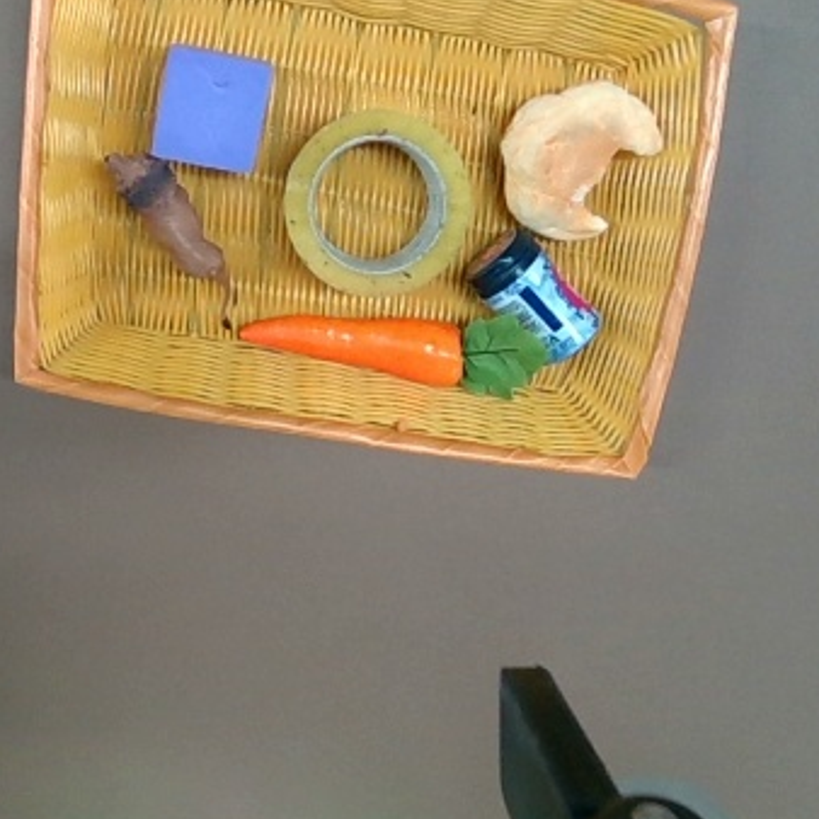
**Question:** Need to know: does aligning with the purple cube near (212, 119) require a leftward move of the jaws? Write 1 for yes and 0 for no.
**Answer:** 1

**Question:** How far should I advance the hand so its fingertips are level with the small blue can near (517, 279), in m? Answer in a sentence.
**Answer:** The approach depth from the fingertips to the small blue can near (517, 279) is about 0.412 m.

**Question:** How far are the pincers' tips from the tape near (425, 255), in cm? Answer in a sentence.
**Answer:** The tape near (425, 255) sits 42.8 cm from the gripper's fingertips.

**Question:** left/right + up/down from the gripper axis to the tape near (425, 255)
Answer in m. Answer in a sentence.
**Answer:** The alignment correction needed for the tape near (425, 255) in the gripper's own frame is 0.097 m right and 0.065 m up.

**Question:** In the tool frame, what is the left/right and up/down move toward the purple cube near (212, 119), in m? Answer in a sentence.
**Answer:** The sideways and vertical offset from the gripper's axis to the purple cube near (212, 119) is 0.029 m left and 0.142 m up.

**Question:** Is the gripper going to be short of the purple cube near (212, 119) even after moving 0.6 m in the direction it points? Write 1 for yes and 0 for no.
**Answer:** 0

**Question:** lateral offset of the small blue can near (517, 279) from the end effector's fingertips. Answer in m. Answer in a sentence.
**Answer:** The side-to-side move that centers the gripper on the small blue can near (517, 279) is 0.153 m right.

